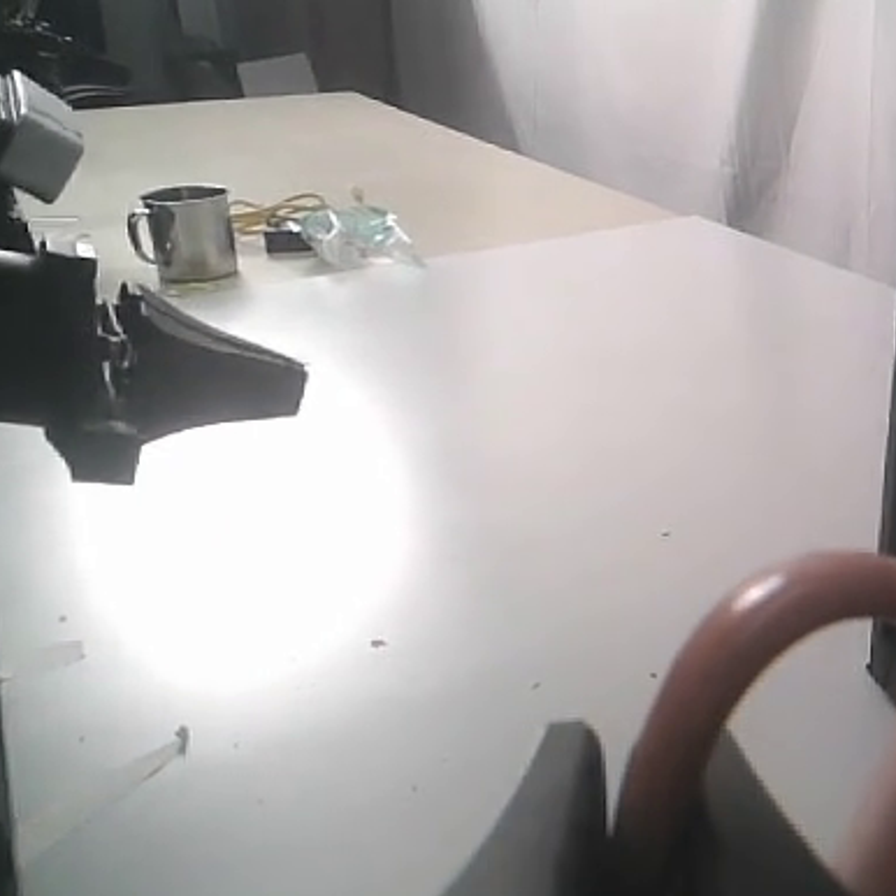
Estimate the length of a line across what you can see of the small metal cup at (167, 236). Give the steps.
Real span ≈ 9.9 cm
Edges: (132, 241), (231, 229)
Span in the image = √((231 − 132)² + (241 − 229)²) = 100 px
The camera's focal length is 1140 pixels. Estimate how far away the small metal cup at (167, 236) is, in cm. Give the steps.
Depth = focal length × real span ÷ span in the image = 1140 × 9.9 ÷ 100 = 112.9 cm
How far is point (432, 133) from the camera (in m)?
2.17
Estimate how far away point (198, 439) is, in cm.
81.7
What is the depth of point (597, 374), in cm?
92.9
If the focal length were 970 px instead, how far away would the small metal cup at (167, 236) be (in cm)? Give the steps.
Depth = focal length × real span ÷ span in the image = 970 × 9.9 ÷ 100 = 96.0 cm
